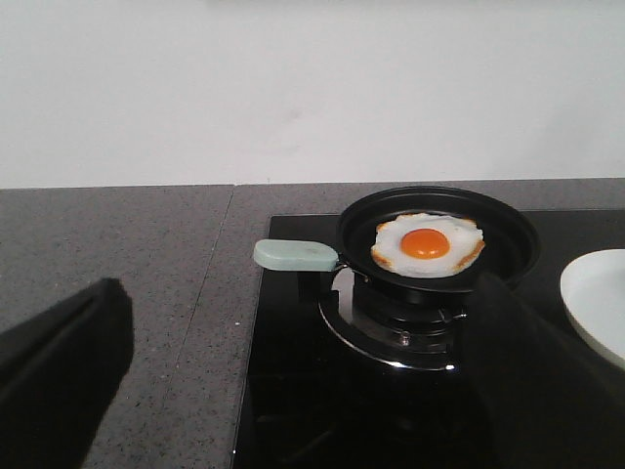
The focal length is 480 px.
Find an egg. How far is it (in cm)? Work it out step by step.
Pixel: (417, 244)
Opposite edges: (375, 243), (482, 248)
Apparent size = sqrt((482 - 375)**2 + (248 - 243)**2) = 107 px
Physical size ~ 8.9 cm
Distance = focal length * physical size / apparent size = 480 * 8.9 / 107 = 39.9 cm
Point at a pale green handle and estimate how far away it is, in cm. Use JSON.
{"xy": [274, 254], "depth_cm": 27.2}
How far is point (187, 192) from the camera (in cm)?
67.9
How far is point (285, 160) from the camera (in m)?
0.683
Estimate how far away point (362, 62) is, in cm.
61.3
